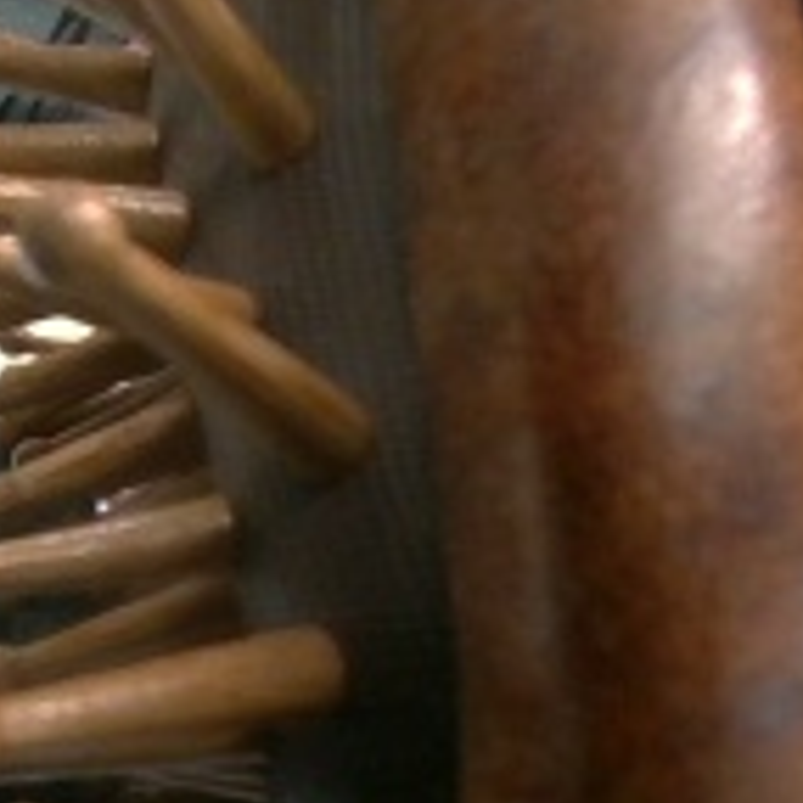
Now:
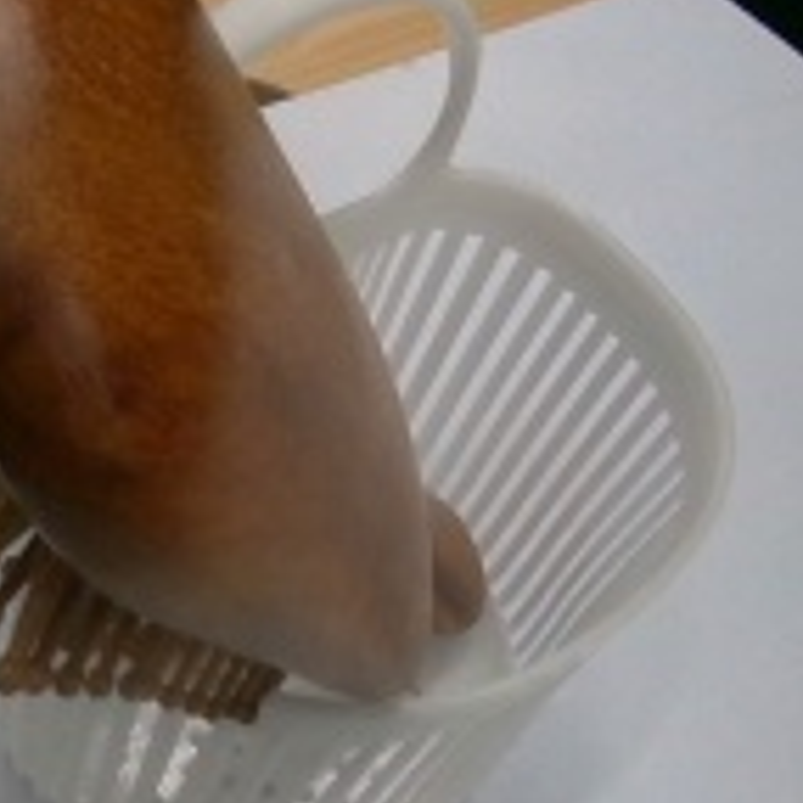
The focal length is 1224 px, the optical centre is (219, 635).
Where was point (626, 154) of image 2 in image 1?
hidden
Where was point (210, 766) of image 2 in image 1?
out of view
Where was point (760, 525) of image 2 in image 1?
out of view
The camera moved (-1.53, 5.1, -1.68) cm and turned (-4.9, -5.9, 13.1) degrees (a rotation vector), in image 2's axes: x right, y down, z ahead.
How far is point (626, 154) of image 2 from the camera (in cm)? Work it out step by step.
Match in image 1: hidden, so can't triangulate
Depth by eye ≈ 44.2 cm
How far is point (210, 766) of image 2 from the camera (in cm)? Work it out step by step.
Match in image 1: out of view, so can't triangulate
Depth by eye ≈ 19.5 cm
